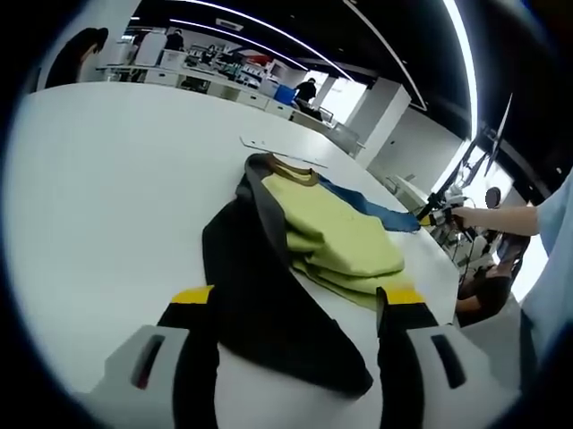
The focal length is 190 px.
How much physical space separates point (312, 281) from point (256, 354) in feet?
0.35

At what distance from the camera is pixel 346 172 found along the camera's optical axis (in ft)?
2.18

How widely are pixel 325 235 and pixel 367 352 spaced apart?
13.8 cm

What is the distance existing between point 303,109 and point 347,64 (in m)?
3.52

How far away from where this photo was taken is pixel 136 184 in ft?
0.54

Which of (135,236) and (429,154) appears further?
(429,154)

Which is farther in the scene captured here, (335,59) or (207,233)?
(335,59)

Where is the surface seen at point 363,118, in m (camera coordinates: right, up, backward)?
(1.654, 2.210, -3.963)

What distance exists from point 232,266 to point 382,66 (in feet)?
16.54

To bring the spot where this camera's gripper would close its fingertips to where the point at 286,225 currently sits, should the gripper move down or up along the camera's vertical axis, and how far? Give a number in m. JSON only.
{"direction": "up", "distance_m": 0.033}

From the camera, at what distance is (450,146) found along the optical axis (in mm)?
3420

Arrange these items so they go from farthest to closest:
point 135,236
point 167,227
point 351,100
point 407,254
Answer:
point 351,100, point 407,254, point 167,227, point 135,236

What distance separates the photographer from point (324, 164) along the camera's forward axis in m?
0.60

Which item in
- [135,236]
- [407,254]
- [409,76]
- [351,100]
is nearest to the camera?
[135,236]

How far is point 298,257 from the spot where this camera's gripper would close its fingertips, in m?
0.08

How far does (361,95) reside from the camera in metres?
4.72

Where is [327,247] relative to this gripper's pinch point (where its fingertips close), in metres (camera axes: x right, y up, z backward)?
(0.033, 0.014, -0.054)

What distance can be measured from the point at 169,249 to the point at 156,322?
0.227 feet

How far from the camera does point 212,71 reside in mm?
3441

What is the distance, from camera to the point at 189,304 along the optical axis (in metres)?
0.08

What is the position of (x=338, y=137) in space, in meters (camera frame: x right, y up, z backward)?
(0.692, 1.159, -2.797)

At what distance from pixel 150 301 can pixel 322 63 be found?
7379 millimetres

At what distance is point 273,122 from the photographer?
30.16 inches

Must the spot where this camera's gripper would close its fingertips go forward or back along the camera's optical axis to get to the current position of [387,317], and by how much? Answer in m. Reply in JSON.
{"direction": "back", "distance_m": 0.050}

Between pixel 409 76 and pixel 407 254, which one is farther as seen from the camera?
pixel 409 76

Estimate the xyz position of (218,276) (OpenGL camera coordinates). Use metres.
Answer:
(-0.064, -0.055, -0.141)

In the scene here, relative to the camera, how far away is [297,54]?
5.18 metres
